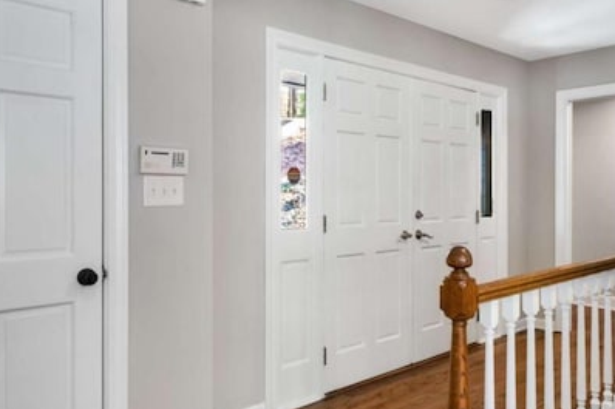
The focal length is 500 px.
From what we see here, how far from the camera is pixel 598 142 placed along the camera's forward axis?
5244 mm

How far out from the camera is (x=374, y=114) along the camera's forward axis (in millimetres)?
3244

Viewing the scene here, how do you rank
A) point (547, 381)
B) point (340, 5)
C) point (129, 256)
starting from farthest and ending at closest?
point (340, 5) > point (129, 256) > point (547, 381)

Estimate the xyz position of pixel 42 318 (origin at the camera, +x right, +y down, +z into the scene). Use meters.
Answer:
(-0.98, 0.42, 1.96)

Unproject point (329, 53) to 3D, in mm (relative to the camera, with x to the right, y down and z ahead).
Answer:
(143, -921, 3008)

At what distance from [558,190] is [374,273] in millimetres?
2068

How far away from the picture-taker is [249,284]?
107 inches

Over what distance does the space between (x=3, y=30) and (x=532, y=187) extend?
4.07 meters

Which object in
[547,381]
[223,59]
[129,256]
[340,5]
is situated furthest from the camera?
[340,5]

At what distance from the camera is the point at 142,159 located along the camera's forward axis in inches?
83.2

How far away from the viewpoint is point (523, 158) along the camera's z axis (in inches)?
173

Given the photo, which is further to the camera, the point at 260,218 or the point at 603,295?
the point at 260,218

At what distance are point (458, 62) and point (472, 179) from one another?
93 cm

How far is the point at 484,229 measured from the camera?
13.3ft

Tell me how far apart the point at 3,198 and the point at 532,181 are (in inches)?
159

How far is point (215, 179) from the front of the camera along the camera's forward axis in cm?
258

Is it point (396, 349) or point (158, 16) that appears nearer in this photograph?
point (158, 16)

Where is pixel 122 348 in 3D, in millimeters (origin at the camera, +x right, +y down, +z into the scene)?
(-734, 576, 2090)

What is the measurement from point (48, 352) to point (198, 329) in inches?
23.1

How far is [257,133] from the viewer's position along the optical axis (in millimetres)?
2728

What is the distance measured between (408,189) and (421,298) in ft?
2.65

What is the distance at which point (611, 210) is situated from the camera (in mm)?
5153

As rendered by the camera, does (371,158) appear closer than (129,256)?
No
